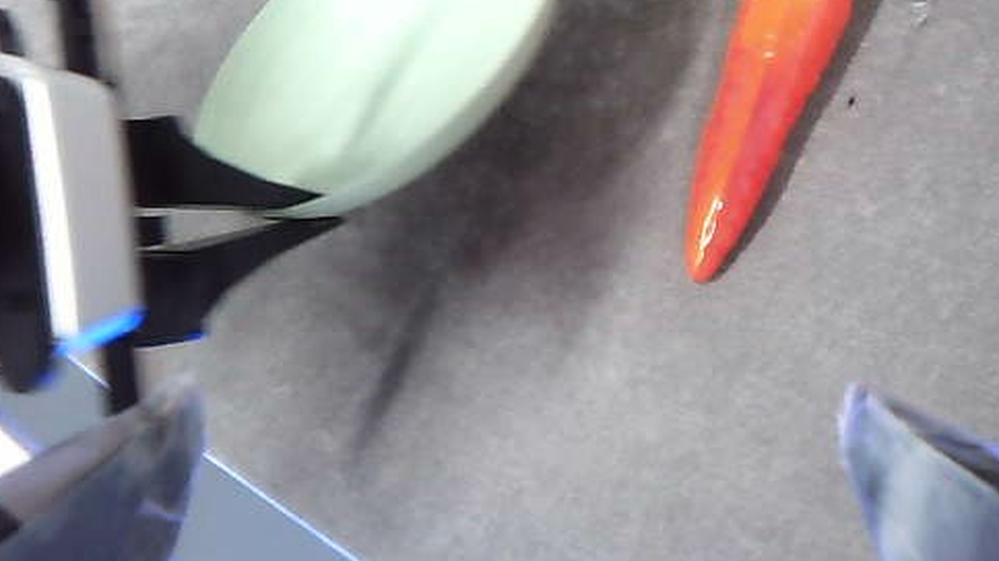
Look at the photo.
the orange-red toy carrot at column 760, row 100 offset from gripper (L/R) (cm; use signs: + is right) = +9.0
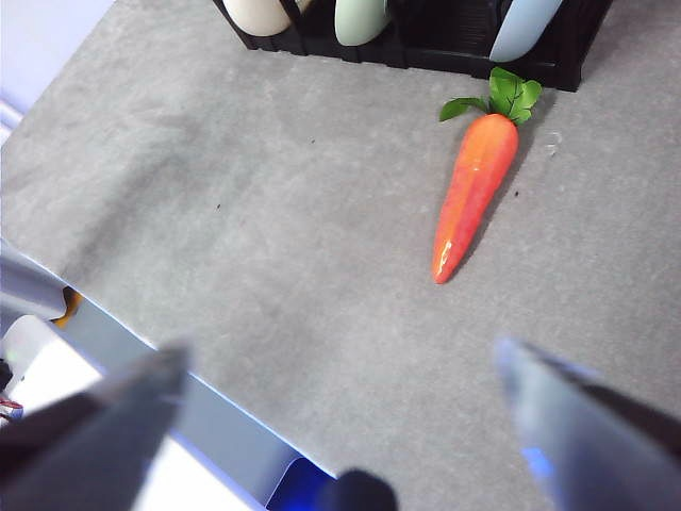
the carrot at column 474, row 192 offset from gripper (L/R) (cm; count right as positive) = +9.8
